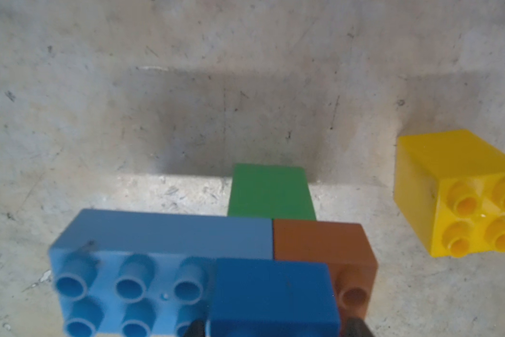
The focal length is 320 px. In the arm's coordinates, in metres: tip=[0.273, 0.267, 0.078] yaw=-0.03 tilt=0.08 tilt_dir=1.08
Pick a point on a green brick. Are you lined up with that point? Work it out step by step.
Green brick: at (271, 193)
Going straight down, the gripper lands at: (282, 326)
Error right in the image: about -0.003 m
Error up in the image: about 0.017 m
Image right, in the arm's axes = (cos(yaw), sin(yaw)) = (cos(-0.03), sin(-0.03)) = (1.000, -0.030)
Image up, in the arm's axes = (-sin(yaw), cos(yaw)) = (0.030, 1.000)
Move = error right * image right + error up * image up = -0.003 * (1.000, -0.030) + 0.017 * (0.030, 1.000) = (-0.002, 0.017) m
New position = tip + move = (0.273, 0.267) + (-0.002, 0.017) = (0.271, 0.284) m
Length of the move = sqrt((-0.002)^2 + 0.017^2) = 0.017 m
Lined up (within 0.02 m)? 0.017 < 0.02, so yes
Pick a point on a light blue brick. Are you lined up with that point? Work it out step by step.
Light blue brick: at (134, 263)
Going straight down, the gripper lands at: (282, 326)
Error right in the image: about -0.043 m
Error up in the image: about 0.017 m
Image right, in the arm's axes = (cos(yaw), sin(yaw)) = (cos(-0.03), sin(-0.03)) = (1.000, -0.030)
Image up, in the arm's axes = (-sin(yaw), cos(yaw)) = (0.030, 1.000)
Move = error right * image right + error up * image up = -0.043 * (1.000, -0.030) + 0.017 * (0.030, 1.000) = (-0.042, 0.018) m
New position = tip + move = (0.273, 0.267) + (-0.042, 0.018) = (0.231, 0.285) m
Length of the move = sqrt((-0.042)^2 + 0.018^2) = 0.046 m
Lined up (within 0.02 m)? 0.046 >= 0.02, so no
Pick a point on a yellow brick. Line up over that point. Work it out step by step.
Yellow brick: at (459, 183)
Going straight down, the gripper lands at: (282, 326)
Error right in the image: about 0.063 m
Error up in the image: about 0.029 m
Image right, in the arm's axes = (cos(yaw), sin(yaw)) = (cos(-0.03), sin(-0.03)) = (1.000, -0.030)
Image up, in the arm's axes = (-sin(yaw), cos(yaw)) = (0.030, 1.000)
Move = error right * image right + error up * image up = 0.063 * (1.000, -0.030) + 0.029 * (0.030, 1.000) = (0.064, 0.027) m
New position = tip + move = (0.273, 0.267) + (0.064, 0.027) = (0.337, 0.294) m
Length of the move = sqrt(0.064^2 + 0.027^2) = 0.069 m
Lined up before moving (within 0.02 m)? 0.069 >= 0.02, so no
